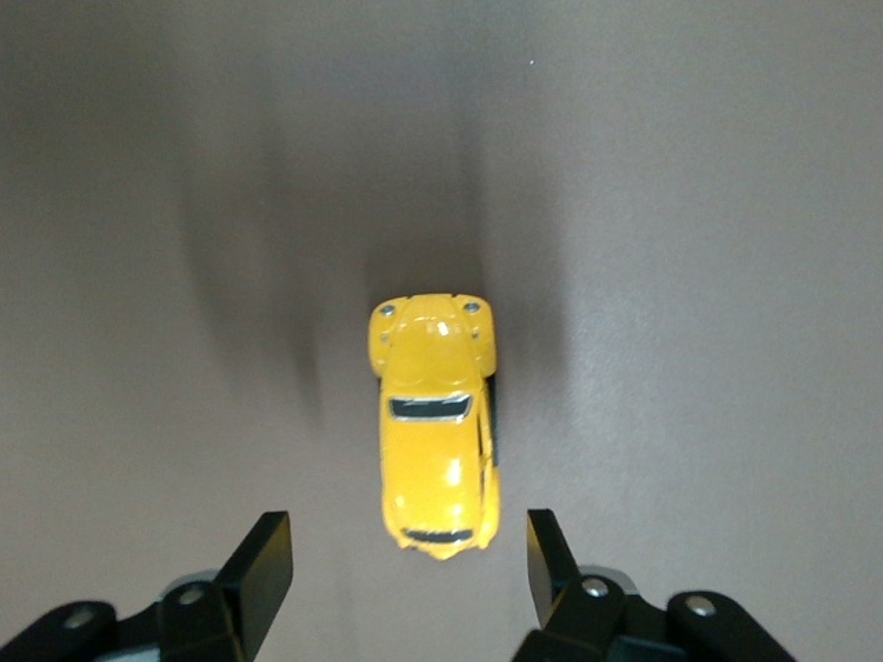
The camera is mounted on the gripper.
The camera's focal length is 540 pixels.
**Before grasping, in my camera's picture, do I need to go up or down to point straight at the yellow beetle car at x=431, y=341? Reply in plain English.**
It has to go up to point at the yellow beetle car.

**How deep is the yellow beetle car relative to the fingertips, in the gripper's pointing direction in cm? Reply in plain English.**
1.1 centimetres along the approach axis.

